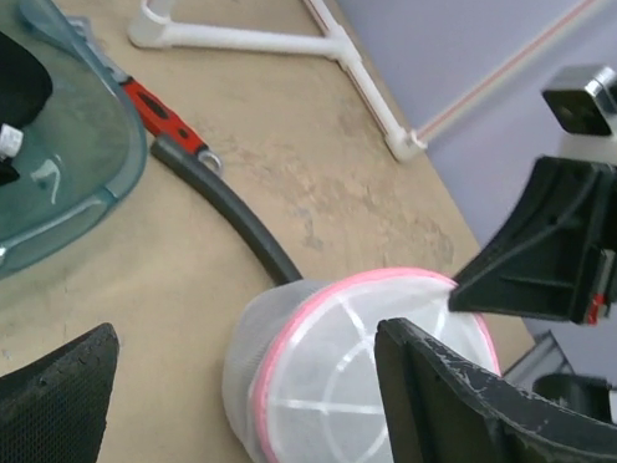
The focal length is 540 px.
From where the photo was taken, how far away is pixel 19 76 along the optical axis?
0.360m

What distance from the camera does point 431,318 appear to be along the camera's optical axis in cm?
32.9

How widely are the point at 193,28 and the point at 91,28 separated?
0.115 m

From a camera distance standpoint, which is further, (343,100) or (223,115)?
(343,100)

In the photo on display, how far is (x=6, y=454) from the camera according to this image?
0.275ft

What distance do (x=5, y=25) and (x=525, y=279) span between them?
0.444 m

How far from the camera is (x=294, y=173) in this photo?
64.7 centimetres

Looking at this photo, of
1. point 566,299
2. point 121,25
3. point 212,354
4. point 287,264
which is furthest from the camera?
point 121,25

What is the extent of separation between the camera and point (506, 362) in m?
0.745

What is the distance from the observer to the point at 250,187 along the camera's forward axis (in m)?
0.589

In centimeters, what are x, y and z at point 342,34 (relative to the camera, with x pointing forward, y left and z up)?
(83.3, -5.1, 30.5)

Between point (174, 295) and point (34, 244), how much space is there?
157mm

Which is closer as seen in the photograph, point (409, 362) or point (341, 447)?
point (409, 362)

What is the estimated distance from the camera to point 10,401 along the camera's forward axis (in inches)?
3.43

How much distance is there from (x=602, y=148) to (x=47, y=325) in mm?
397

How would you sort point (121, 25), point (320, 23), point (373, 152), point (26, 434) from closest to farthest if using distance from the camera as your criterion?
point (26, 434)
point (121, 25)
point (373, 152)
point (320, 23)

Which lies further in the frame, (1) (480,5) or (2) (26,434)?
(1) (480,5)

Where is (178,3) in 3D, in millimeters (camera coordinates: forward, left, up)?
(664, 164, 286)

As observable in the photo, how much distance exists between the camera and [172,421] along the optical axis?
0.409m

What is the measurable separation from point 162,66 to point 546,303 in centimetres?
46.0

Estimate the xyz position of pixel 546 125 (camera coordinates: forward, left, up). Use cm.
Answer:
(79.5, -34.6, 15.5)

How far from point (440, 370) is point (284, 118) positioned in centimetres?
60.8

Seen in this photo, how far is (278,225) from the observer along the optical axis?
23.14 inches
